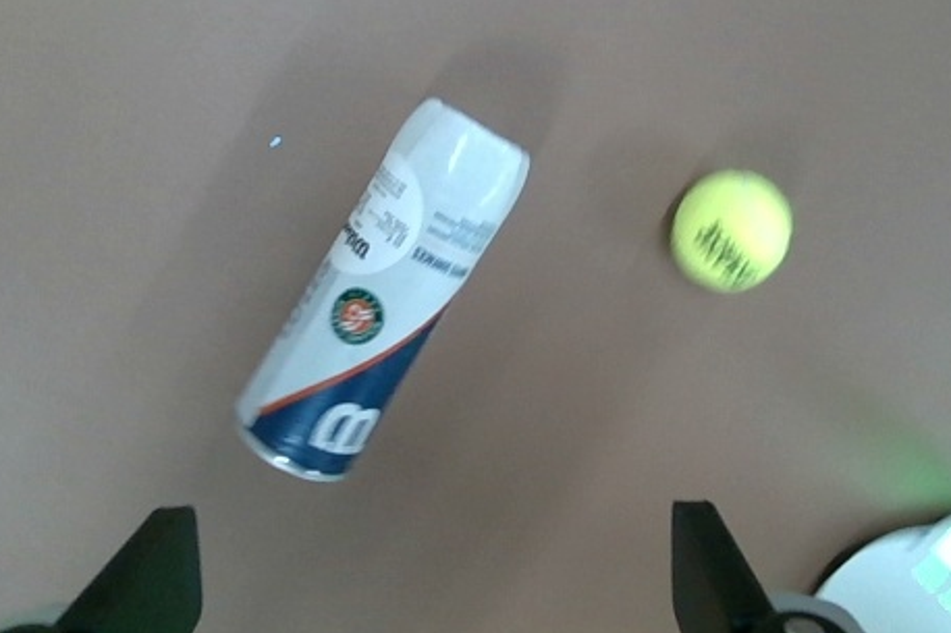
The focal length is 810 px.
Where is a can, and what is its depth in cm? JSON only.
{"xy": [435, 204], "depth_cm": 41.3}
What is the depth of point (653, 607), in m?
0.595
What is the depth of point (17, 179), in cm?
43.7
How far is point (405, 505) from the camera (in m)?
0.534
